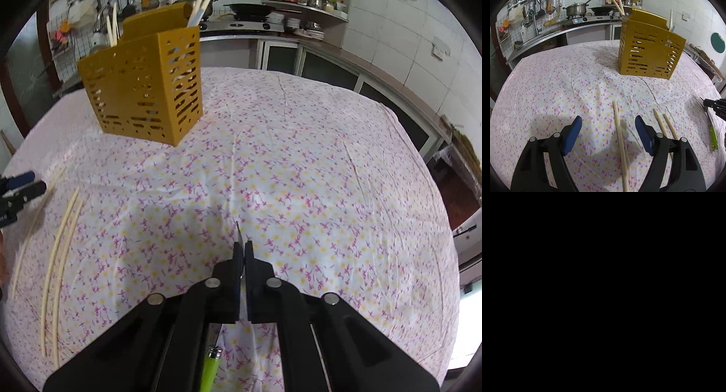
Estimate the distance from the camera to pixel [397, 167]. Use centimeters.
20.7 centimeters
How far is pixel [86, 225] from me, looking through this camera (centimeters)?
14.0 centimeters
I want to know how far pixel [386, 293] is from the camera. Use centimeters.
11.6 centimeters
If you measured from the camera, how much farther would pixel [138, 185] be than pixel [98, 275] (centimeters)?
5.2 centimeters
Check: pixel [263, 266] nearer than 20 centimeters to camera? Answer yes or no.
yes
I'm wondering how far pixel [397, 167] is from pixel [303, 148]. Use centimeters.
16.5 centimeters
Report the depth value at pixel [303, 148]. Use centimeters.
20.9 centimeters
